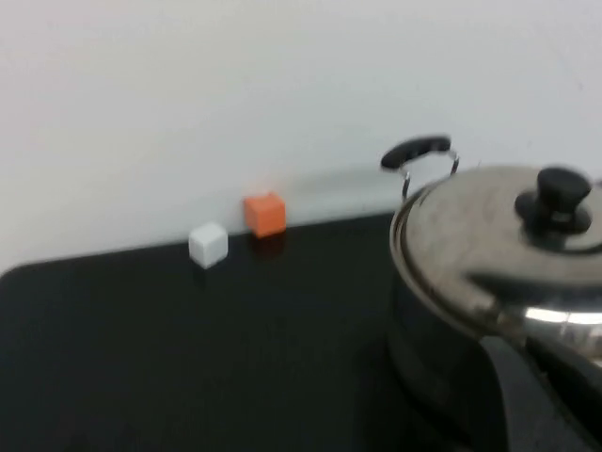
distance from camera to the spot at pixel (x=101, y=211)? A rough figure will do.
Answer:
60cm from the camera.
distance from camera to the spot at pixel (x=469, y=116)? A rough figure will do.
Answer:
70cm from the camera.
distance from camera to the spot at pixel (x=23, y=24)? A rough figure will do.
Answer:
47cm from the camera.
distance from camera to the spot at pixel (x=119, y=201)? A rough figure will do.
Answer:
60cm from the camera.
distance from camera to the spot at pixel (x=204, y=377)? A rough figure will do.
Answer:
47cm from the camera.
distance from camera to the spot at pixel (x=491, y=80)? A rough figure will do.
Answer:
68cm from the camera.
